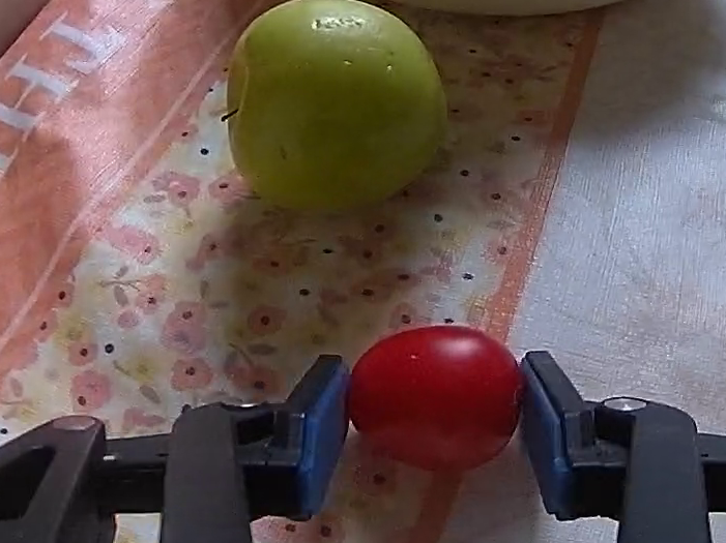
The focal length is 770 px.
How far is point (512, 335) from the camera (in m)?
0.177
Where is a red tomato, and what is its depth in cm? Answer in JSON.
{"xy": [437, 393], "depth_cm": 13.6}
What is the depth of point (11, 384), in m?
0.162
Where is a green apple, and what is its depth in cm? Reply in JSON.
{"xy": [334, 90], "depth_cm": 17.2}
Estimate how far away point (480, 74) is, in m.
0.235
